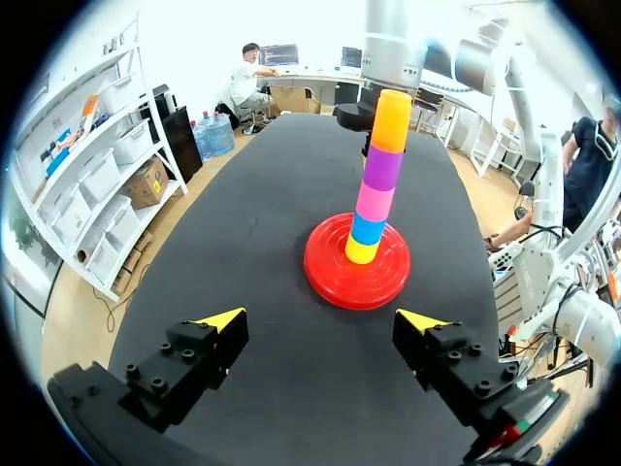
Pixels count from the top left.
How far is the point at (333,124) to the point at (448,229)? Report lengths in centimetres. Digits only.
55.2

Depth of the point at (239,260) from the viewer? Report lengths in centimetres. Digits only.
31.8

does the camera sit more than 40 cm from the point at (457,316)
No.

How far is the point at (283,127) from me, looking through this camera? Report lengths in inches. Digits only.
25.6

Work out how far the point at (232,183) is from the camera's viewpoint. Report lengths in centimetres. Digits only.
44.2

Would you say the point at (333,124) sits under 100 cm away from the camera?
Yes.

